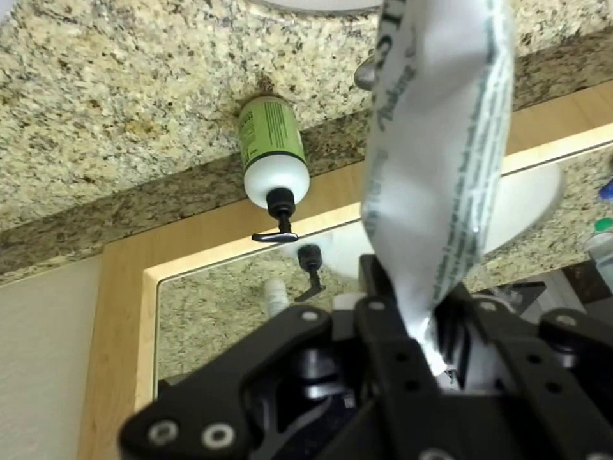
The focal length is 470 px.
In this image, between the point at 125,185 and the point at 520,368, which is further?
the point at 125,185

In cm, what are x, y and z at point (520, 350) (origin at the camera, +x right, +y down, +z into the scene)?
(4.6, 2.6, 9.9)

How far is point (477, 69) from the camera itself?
99 mm

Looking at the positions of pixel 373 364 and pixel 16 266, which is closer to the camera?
pixel 373 364

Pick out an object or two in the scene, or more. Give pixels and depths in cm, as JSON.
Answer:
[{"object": "toothpaste", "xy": [436, 147], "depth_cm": 11.3}]

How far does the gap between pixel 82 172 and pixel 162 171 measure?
0.305 feet

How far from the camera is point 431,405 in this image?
0.266 feet

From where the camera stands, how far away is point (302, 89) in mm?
534

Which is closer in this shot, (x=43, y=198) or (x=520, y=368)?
(x=520, y=368)

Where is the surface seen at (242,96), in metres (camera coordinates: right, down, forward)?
(-0.072, -0.151, 0.530)

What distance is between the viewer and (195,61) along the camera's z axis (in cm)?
48.9

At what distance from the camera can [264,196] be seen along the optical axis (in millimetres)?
477

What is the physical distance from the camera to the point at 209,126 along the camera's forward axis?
1.826 ft

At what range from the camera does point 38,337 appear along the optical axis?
519 millimetres

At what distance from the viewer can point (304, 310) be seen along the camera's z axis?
12.0 cm

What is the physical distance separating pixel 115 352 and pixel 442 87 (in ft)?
1.454

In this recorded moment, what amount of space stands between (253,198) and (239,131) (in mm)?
122
